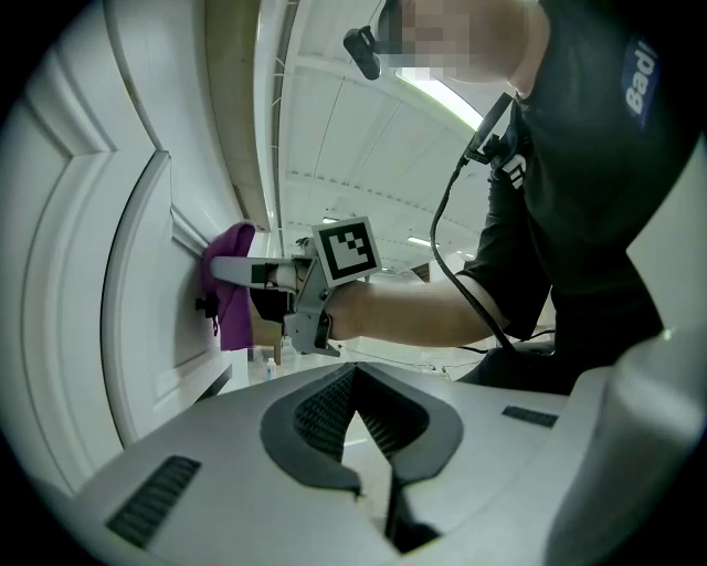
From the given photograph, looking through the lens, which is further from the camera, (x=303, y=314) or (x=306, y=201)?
(x=306, y=201)

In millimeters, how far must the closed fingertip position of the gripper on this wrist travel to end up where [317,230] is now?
125

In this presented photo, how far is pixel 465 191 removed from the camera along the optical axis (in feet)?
9.22

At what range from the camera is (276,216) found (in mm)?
3552

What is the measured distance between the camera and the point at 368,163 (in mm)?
2434

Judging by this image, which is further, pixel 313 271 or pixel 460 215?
pixel 460 215

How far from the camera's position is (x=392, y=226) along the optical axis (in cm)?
429.7

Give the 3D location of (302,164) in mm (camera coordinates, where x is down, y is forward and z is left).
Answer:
(-2004, 2423, 906)

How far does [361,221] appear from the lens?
0.18m

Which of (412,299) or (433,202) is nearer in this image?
(412,299)

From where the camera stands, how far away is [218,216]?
0.21 metres

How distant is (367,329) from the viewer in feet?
0.66

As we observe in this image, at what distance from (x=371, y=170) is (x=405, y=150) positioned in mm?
687

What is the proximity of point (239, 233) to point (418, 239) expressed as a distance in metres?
4.95

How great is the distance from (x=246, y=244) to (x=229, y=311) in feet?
0.27

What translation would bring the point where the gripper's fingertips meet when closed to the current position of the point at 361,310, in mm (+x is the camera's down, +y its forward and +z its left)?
(-21, 82, 1)

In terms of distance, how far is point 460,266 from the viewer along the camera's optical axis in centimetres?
493.2

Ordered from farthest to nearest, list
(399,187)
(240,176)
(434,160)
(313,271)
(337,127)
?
(399,187) > (434,160) > (337,127) > (240,176) > (313,271)

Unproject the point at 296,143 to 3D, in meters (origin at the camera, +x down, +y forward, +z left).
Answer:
(-2.096, 2.013, 0.888)

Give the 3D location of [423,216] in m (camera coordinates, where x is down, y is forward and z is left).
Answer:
(-1.610, 3.760, -1.664)

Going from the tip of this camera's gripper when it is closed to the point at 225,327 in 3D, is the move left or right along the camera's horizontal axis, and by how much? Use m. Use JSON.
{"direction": "left", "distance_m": 0.166}

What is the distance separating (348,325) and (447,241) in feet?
18.35

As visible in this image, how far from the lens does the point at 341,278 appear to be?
6.61 inches

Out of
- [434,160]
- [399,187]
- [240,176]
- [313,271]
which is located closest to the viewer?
[313,271]

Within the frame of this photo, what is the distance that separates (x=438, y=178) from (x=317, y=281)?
137.16 inches

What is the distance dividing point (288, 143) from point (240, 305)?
9.621ft
